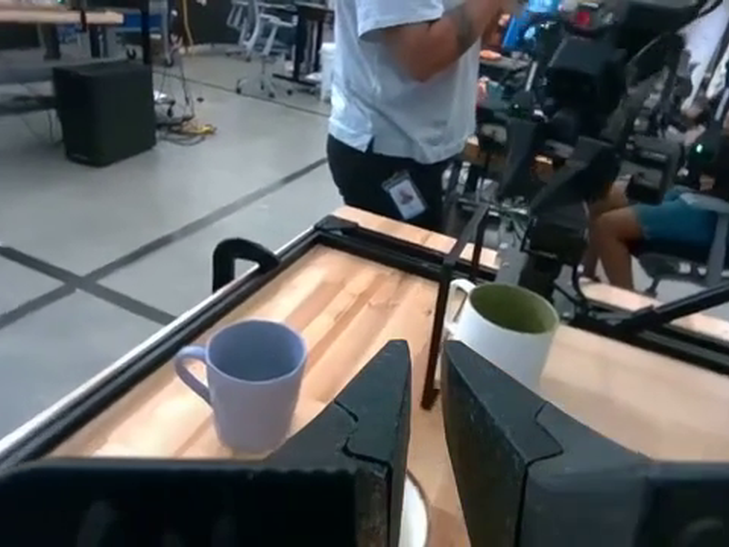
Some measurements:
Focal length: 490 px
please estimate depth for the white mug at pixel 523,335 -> 0.463 metres.
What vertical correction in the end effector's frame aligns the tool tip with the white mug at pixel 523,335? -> 0.153 metres down.
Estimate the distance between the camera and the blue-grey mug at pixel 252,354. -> 0.475 metres.
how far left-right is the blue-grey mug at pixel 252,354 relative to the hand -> 0.140 metres left.
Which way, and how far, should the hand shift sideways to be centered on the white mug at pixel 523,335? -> 0.118 metres right.
